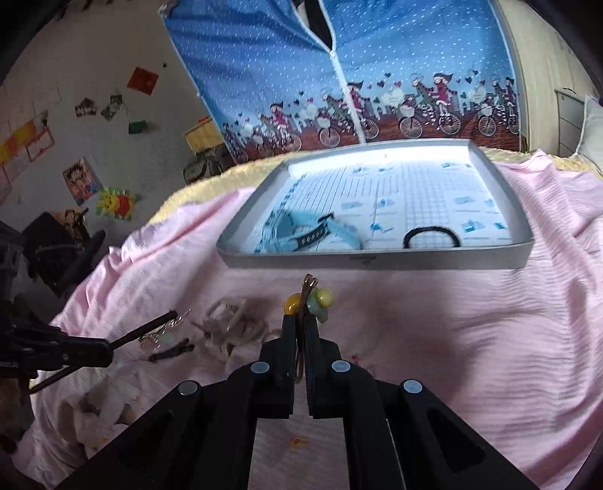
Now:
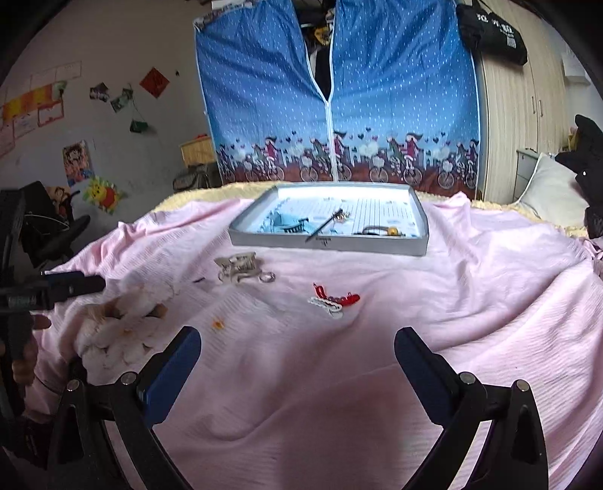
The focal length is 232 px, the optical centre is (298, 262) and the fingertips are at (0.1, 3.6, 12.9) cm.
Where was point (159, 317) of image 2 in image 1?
[128, 425]
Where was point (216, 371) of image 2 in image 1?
out of view
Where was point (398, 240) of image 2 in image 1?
[487, 251]
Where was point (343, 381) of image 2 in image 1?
out of view
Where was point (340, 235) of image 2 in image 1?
[390, 248]
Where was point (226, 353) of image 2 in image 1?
out of view
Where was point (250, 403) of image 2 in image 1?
out of view
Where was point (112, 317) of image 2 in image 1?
[92, 412]
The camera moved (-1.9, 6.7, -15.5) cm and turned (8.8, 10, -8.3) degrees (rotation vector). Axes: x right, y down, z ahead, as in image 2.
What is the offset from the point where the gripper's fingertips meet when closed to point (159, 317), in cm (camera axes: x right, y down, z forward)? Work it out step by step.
In image 1: (128, 425)
Lens distortion: too large to triangulate
Estimated depth ≈ 22.2 cm
Right of the camera ≈ -15.6 cm
Down from the camera ≈ 6.1 cm
From the fingertips = (right, down, depth) - fingertips = (-15.6, 6.1, 22.2) - (0.1, 3.6, 12.9) = (-15.7, 2.5, 9.3) cm
Between the fingers? no
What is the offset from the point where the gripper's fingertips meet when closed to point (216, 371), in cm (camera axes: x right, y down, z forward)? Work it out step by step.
In image 1: out of view, so can't triangulate
Estimated depth ≈ 17.0 cm
Right of the camera ≈ -6.8 cm
Down from the camera ≈ 9.1 cm
From the fingertips = (right, down, depth) - fingertips = (-6.8, 9.1, 17.0) - (0.1, 3.6, 12.9) = (-6.9, 5.5, 4.1) cm
Between the fingers? no
